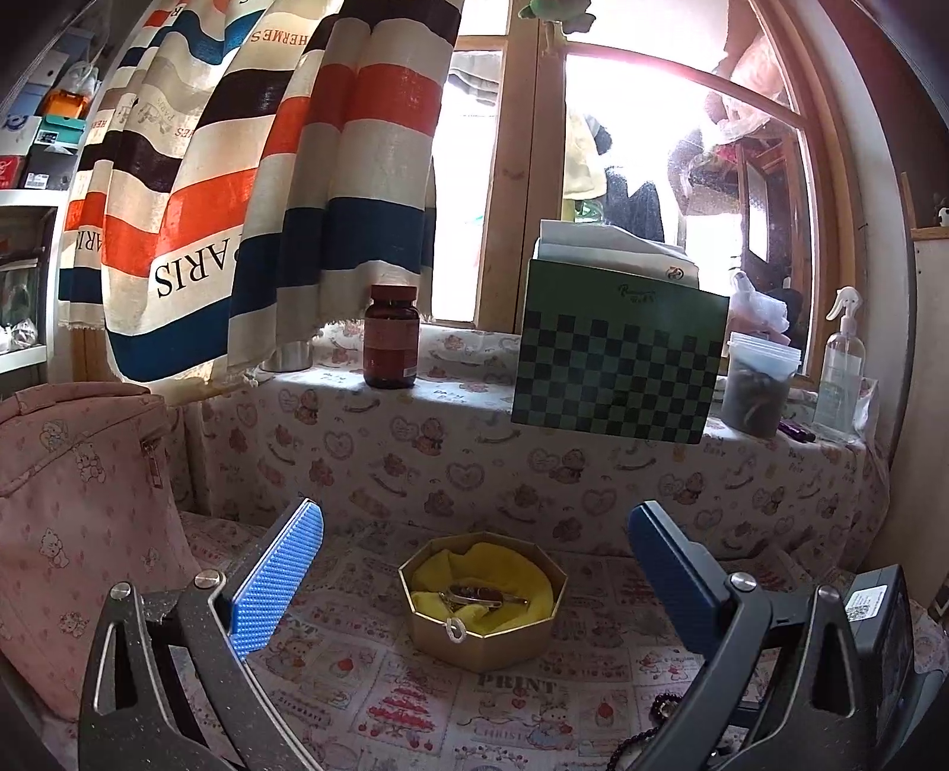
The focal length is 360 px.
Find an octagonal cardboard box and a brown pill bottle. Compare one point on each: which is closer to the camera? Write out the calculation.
Octagonal cardboard box: pixel (502, 649), depth ≈ 19.4 cm
Brown pill bottle: pixel (390, 344), depth ≈ 34.5 cm
Compare the depths: 19.4 < 34.5
Answer: octagonal cardboard box
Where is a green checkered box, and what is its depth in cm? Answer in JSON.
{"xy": [621, 354], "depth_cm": 27.0}
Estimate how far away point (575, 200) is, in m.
0.680
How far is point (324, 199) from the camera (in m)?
0.257
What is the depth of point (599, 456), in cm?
31.9
